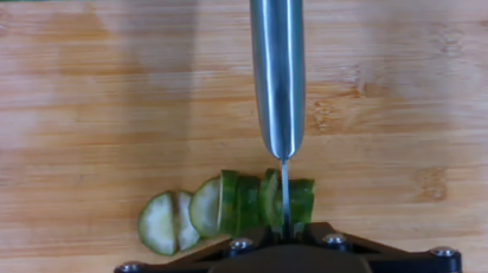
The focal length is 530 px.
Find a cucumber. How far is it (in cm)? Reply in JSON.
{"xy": [206, 199], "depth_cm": 29.0}
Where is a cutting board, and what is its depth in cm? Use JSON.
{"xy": [108, 118], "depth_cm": 29.3}
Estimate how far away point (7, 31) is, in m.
0.289
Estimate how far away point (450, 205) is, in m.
0.299
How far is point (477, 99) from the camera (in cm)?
29.8
